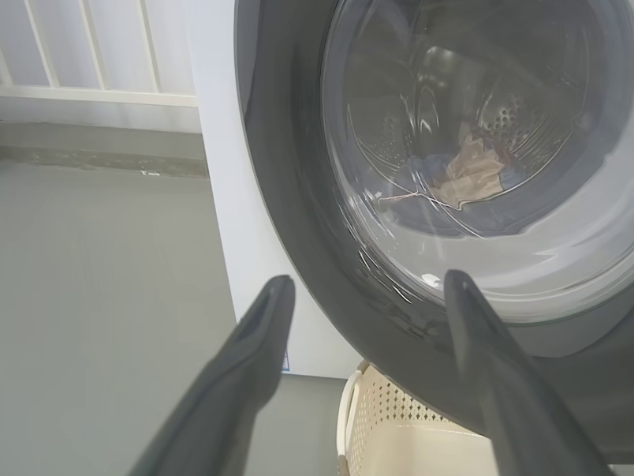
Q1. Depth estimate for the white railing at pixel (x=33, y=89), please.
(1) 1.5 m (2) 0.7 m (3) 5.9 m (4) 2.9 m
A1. 1

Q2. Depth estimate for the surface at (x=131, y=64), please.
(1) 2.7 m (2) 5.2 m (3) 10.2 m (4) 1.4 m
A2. 4

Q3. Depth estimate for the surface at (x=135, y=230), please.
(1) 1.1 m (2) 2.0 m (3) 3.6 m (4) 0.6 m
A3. 1

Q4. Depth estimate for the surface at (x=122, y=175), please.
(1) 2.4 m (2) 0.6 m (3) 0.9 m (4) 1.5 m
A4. 4

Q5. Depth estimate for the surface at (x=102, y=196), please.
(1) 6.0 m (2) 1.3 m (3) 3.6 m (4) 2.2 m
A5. 2

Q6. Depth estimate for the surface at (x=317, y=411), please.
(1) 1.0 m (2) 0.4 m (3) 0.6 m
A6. 3

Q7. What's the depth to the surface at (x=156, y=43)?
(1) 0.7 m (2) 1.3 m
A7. 2

